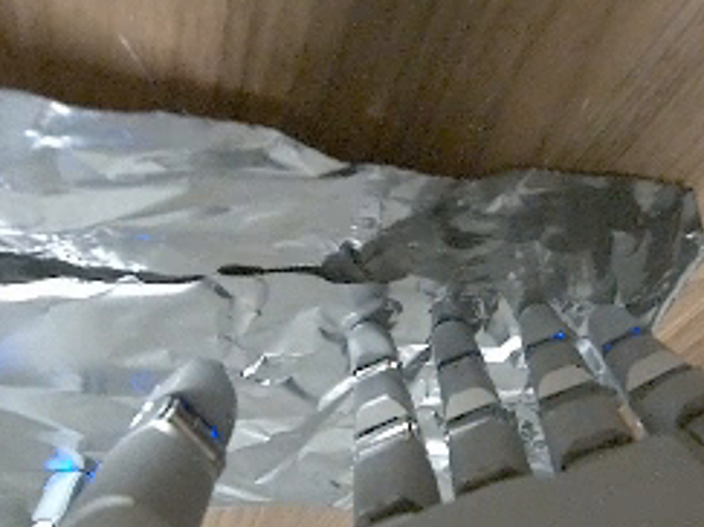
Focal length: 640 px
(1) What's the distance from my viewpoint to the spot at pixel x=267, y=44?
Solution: 13.5 centimetres
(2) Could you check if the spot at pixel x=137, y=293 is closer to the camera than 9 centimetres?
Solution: no
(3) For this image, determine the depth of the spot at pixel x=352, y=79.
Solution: 14.0 centimetres
